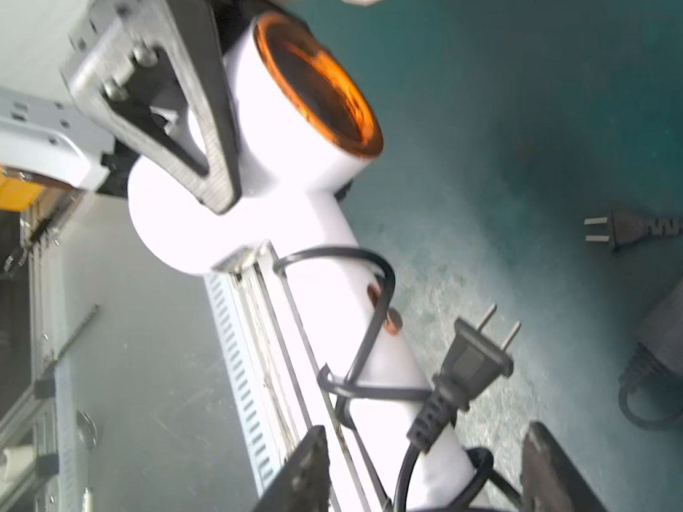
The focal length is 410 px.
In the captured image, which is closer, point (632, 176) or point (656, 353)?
point (656, 353)

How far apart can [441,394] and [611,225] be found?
0.620 feet

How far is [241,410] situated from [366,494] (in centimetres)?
17.8

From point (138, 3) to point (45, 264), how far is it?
932 mm

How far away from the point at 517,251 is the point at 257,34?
24.2 cm

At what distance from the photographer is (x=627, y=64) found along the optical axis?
0.899 feet

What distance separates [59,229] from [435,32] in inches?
33.65

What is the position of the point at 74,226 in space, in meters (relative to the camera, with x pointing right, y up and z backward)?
(-0.495, 0.060, -0.903)

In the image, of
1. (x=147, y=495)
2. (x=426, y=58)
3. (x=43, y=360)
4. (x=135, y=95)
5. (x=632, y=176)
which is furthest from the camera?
(x=43, y=360)

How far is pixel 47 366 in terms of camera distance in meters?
0.829

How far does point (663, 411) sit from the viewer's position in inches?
9.38

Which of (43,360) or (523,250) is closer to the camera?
(523,250)

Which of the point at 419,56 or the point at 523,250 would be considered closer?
the point at 523,250

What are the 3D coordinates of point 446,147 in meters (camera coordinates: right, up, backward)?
(0.101, 0.096, -0.373)

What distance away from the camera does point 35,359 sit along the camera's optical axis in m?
0.883

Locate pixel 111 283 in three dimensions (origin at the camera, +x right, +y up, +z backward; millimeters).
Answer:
(-356, -34, -755)

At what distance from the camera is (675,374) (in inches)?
8.44

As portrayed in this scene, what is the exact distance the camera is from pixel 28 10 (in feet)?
2.089

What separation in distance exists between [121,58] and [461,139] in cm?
27.5

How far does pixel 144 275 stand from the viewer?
0.694 m

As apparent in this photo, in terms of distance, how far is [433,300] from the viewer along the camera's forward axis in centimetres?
35.9

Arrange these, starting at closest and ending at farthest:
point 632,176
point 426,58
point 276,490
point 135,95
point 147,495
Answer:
point 276,490 < point 135,95 < point 632,176 < point 426,58 < point 147,495

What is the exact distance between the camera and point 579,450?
268 millimetres
